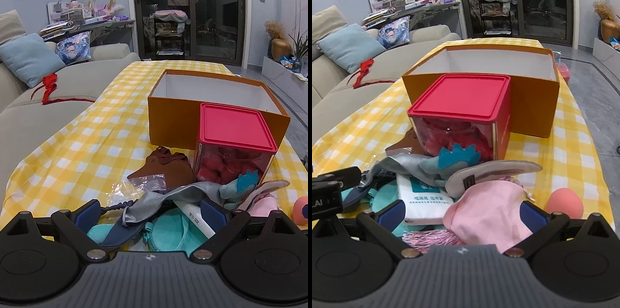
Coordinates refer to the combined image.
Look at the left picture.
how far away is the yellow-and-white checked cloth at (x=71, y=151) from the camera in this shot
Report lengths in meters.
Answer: 0.393 m.
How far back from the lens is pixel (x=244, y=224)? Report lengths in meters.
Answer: 0.079 m.
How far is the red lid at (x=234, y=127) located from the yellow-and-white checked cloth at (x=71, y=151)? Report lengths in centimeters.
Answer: 34.5 cm.
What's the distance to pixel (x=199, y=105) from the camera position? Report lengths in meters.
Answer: 0.310 m.
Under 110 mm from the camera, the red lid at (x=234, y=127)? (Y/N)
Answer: N.
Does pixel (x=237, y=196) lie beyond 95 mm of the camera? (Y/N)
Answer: Y.
